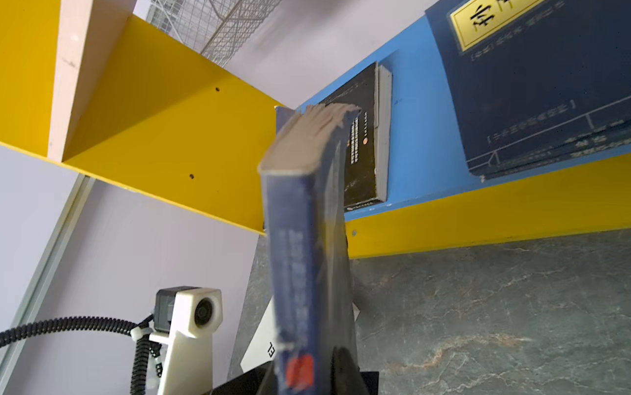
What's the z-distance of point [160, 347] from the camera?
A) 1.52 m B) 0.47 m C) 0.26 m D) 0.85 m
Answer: C
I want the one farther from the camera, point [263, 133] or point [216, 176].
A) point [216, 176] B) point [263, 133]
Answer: B
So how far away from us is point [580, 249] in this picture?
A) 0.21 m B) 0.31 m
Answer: B
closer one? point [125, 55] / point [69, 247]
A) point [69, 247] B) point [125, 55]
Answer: B
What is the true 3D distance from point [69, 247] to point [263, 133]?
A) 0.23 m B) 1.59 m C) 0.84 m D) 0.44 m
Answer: D
